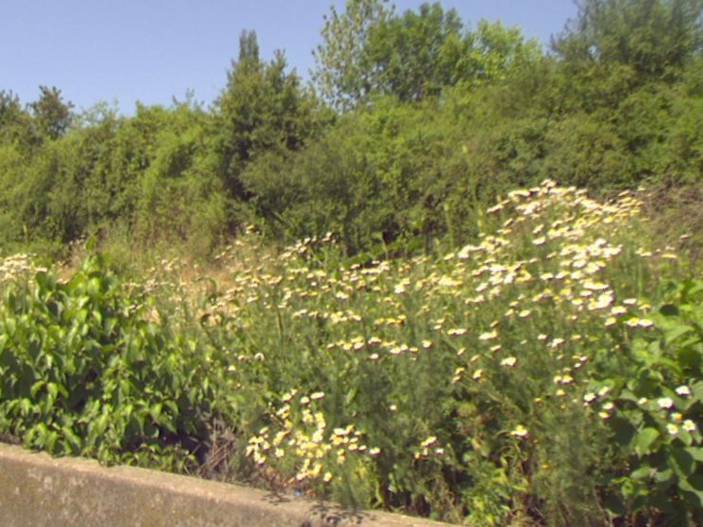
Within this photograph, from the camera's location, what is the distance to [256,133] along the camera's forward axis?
32.7 meters

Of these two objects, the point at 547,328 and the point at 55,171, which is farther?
the point at 55,171

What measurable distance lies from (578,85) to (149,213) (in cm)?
1590

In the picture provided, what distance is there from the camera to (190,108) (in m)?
37.4

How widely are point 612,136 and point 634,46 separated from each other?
2914mm

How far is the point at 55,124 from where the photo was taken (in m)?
38.7

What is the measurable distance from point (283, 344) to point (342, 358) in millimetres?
300

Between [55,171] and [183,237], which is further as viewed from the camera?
[55,171]

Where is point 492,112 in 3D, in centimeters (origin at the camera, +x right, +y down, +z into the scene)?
(427, -466, 3134)

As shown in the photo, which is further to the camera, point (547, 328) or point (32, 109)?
point (32, 109)

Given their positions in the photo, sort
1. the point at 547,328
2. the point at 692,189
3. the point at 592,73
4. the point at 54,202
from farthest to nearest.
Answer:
the point at 54,202
the point at 592,73
the point at 692,189
the point at 547,328

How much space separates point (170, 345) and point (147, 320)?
0.48ft

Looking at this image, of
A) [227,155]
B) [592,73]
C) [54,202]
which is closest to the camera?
[592,73]

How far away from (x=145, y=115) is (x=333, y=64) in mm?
9991

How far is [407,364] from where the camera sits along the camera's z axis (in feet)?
12.2

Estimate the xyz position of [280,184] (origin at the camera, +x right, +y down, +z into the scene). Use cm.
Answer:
(-210, -223, 2758)

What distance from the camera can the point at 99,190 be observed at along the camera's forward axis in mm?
36366

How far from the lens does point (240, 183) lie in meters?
33.1

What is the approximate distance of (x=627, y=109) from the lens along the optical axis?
28380mm

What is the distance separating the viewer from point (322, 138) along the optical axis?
33.6m

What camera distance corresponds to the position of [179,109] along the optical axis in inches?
1547

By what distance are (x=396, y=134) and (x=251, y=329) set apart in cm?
2602

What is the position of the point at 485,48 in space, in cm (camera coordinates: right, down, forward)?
(503, -819, 3881)
